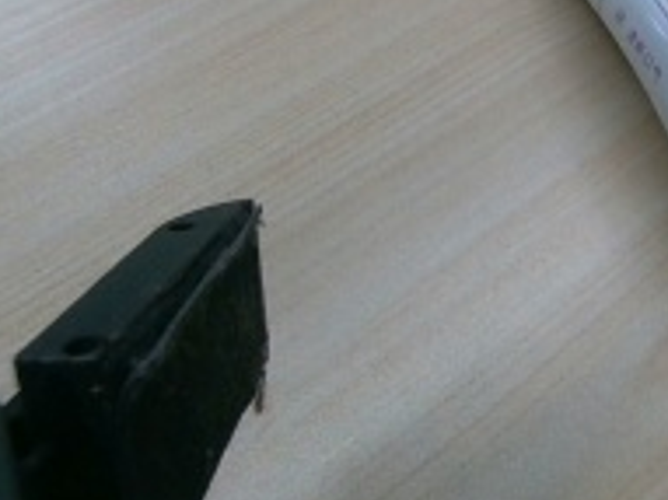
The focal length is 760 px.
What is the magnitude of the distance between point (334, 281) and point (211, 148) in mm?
43

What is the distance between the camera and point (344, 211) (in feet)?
0.524

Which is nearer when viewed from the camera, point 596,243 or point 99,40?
point 596,243

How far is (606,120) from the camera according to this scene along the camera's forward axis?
0.164 metres

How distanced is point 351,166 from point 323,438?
0.191 feet

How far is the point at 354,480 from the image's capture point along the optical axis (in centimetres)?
13.3

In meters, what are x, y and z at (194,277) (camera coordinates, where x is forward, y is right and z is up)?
(0.084, -0.014, -0.003)

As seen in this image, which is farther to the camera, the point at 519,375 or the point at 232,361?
the point at 519,375

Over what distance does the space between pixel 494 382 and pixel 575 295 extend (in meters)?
0.024

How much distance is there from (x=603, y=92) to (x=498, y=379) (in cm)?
7.5

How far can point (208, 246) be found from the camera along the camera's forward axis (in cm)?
8.9

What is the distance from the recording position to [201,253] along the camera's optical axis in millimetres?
87

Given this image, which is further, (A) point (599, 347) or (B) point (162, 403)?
(A) point (599, 347)

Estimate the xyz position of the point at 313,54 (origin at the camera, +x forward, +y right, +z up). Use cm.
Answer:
(18.3, -0.5, 4.7)

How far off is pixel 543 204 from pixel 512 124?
0.022 metres

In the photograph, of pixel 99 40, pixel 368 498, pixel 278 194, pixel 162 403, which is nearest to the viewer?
pixel 162 403

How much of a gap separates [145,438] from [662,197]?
0.120 m

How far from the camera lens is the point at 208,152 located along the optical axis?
171 mm

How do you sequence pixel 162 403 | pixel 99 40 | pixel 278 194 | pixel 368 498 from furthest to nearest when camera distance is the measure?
1. pixel 99 40
2. pixel 278 194
3. pixel 368 498
4. pixel 162 403

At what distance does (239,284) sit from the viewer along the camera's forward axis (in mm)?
94

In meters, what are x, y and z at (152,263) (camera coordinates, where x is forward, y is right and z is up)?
(0.085, -0.019, -0.001)

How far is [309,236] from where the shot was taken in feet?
0.518

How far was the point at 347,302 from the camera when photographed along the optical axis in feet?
0.490
